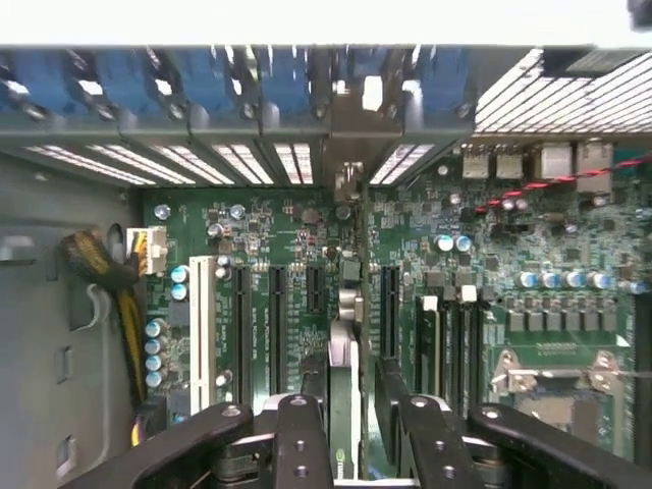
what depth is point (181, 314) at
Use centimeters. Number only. 21.7
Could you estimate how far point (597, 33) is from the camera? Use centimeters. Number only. 7.4
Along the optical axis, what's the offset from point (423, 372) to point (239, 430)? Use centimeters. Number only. -12.8
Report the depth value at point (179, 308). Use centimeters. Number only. 21.6
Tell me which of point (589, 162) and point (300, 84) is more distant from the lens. point (589, 162)
